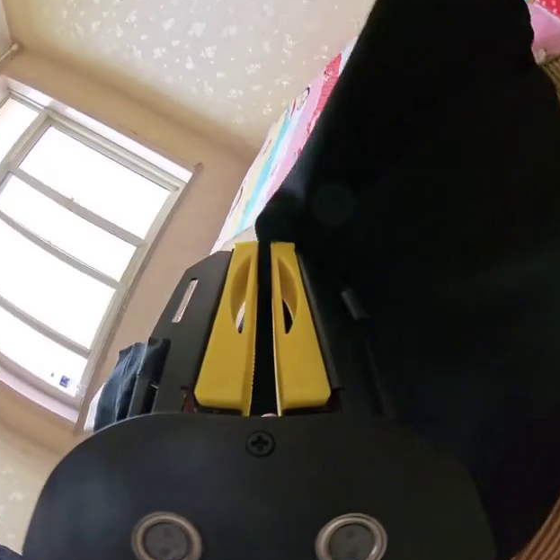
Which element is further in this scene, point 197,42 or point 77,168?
point 77,168

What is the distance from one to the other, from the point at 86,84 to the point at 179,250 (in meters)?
1.552

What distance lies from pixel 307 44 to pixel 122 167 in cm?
152.8

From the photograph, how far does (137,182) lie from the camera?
5.143 feet

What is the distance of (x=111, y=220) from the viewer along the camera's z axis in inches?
57.46

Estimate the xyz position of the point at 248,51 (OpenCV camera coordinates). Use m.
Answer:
(-0.130, -1.077, 0.871)

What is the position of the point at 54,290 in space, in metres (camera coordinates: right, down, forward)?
(-1.484, 0.124, 1.250)

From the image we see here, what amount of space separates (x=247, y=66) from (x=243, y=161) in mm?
723

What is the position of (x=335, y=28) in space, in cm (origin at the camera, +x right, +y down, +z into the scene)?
(25.0, -97.4, 65.9)

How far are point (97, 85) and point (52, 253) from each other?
1.312 meters

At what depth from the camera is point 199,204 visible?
1524 millimetres

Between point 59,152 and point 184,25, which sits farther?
point 59,152

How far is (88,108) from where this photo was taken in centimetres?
119.1

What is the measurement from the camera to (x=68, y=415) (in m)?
1.121

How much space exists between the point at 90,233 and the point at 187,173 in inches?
31.70

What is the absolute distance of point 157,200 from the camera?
1.632 meters

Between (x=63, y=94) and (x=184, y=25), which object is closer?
(x=184, y=25)

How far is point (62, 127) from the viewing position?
124.7cm

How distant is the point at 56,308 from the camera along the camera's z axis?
1.249 metres

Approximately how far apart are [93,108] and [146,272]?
130.4 cm

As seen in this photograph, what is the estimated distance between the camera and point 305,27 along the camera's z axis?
2.266 feet
